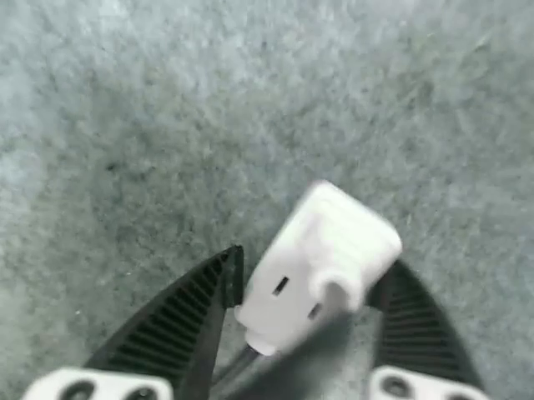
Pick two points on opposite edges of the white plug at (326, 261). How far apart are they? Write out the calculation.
Actual size ≈ 5.6 cm
Edges: (263, 354), (364, 206)
Size in pixels = sqrt((364 - 263)^2 + (354 - 206)^2) = 179 px
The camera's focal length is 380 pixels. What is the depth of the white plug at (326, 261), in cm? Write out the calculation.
Distance from the camera = focal length * actual size / size in pixels = 380 * 5.6 / 179 = 11.9 cm
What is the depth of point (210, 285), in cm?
10.8
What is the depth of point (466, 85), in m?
0.125
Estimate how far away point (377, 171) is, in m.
0.130
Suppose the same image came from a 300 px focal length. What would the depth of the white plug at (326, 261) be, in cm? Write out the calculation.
Distance from the camera = focal length * actual size / size in pixels = 300 * 5.6 / 179 = 9.4 cm
